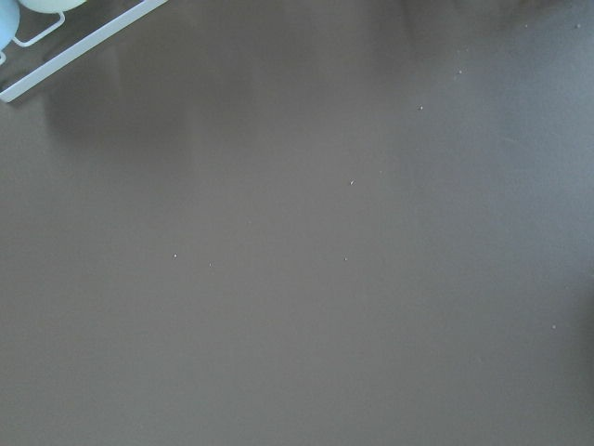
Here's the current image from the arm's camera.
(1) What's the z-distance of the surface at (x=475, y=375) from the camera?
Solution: Somewhere near 14.2 in.
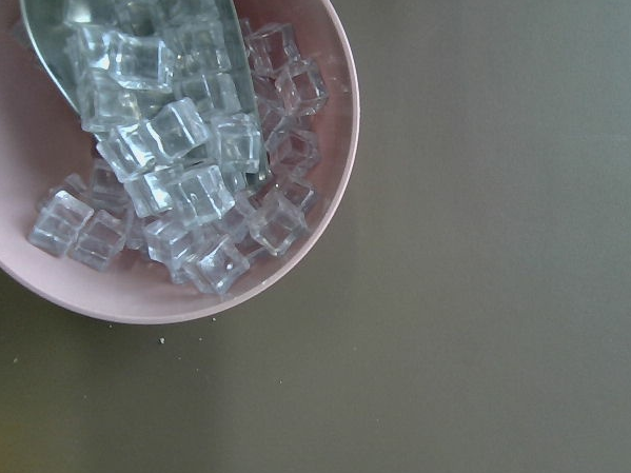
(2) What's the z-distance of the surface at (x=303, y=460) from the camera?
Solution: Somewhere near 13.2 in.
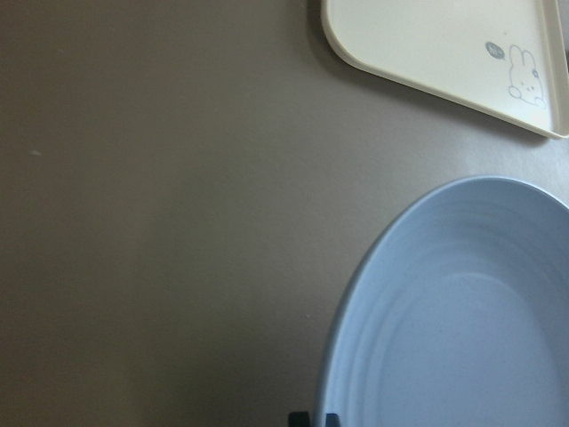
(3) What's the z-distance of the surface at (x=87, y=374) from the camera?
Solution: Somewhere near 7.2 in.
